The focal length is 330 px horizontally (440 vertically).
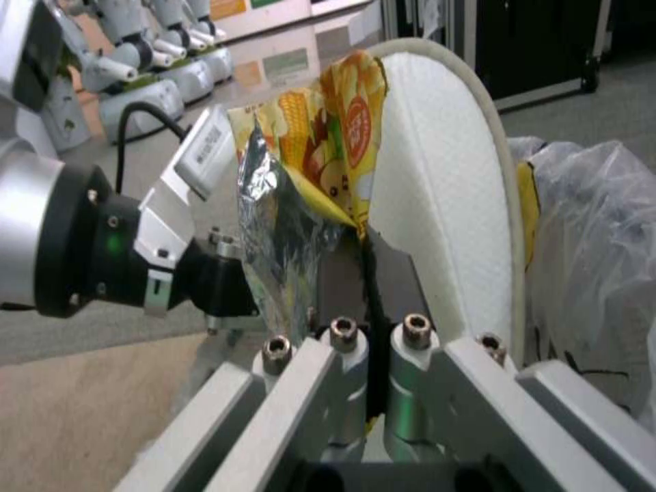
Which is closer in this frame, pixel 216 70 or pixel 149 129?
pixel 149 129

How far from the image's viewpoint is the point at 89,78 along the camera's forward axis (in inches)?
85.39

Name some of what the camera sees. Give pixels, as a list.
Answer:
- yellow corn-printed wrapper (308, 178)
- white slipper (444, 206)

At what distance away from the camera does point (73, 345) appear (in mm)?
770

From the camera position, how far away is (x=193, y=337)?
72.1 centimetres

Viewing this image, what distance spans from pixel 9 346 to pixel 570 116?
1.719 m

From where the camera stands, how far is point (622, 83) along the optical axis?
3.996 ft

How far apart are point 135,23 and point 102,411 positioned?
2.283 metres

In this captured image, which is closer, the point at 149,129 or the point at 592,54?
the point at 592,54

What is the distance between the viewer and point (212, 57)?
10.767 feet

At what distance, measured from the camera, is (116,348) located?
0.732m

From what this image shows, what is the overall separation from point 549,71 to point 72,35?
2649 millimetres

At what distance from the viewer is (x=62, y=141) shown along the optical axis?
2.335 metres

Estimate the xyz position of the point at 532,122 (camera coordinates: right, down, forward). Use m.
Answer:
(0.704, -0.312, 1.145)

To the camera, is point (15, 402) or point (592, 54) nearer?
point (15, 402)

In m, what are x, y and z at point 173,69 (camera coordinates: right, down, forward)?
(-1.294, -1.079, 2.742)

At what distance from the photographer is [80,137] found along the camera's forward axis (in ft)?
7.990
